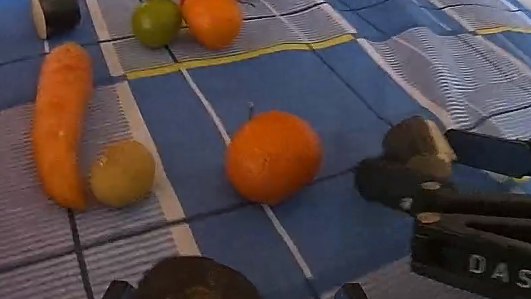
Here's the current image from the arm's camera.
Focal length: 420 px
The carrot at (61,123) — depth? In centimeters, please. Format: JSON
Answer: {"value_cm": 17.3}
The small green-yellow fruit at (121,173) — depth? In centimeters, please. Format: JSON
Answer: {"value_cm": 16.0}
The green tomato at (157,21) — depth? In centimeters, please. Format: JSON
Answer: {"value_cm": 23.9}
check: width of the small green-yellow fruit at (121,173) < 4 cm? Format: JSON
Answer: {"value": true}
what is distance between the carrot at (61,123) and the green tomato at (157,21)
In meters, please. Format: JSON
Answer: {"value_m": 0.102}
